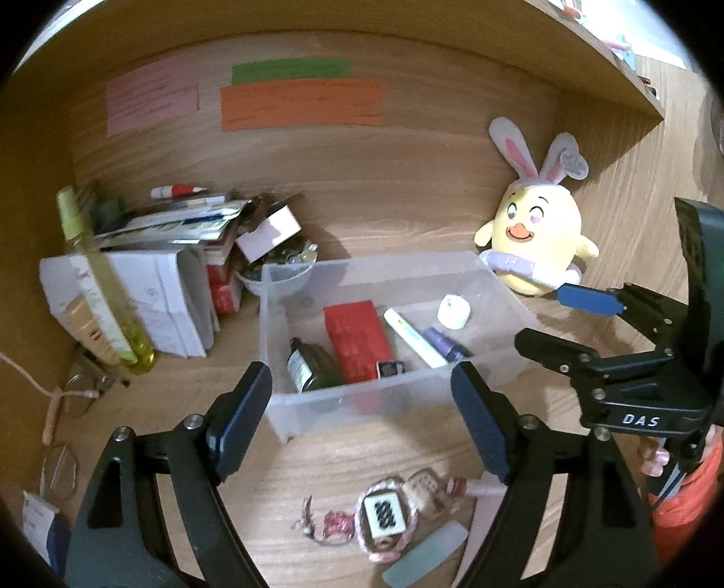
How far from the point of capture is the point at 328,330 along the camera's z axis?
28.5 cm

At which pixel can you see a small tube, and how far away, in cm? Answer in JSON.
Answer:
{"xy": [471, 489], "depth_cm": 16.2}

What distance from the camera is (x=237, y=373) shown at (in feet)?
0.847

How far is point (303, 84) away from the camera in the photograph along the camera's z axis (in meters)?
0.257

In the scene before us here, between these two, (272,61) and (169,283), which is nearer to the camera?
(169,283)

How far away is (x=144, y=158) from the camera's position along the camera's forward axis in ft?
0.813

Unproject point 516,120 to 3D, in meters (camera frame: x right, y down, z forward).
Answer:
(0.244, -0.273, 0.327)

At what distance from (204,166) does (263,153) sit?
0.080m

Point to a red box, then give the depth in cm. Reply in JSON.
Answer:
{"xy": [358, 339], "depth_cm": 27.7}

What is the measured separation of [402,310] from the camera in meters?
0.347

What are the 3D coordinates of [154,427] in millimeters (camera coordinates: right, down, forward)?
(-202, 131, 190)

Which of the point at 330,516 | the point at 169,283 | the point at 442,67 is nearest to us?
the point at 330,516

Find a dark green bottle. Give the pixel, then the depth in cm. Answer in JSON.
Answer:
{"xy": [312, 367], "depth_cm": 21.2}

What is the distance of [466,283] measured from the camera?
0.348 meters

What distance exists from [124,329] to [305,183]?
0.922 ft

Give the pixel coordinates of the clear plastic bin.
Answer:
(493,362)

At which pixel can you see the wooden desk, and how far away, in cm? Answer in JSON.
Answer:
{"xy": [317, 457], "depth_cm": 19.9}

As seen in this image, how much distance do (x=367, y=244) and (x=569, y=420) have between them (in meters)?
0.365

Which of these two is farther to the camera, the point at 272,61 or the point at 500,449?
the point at 272,61

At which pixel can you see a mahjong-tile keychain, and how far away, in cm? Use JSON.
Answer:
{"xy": [383, 514], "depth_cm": 15.1}

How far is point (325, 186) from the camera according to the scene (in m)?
0.348

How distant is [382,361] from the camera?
26.3 centimetres

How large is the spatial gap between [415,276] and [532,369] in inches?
7.31
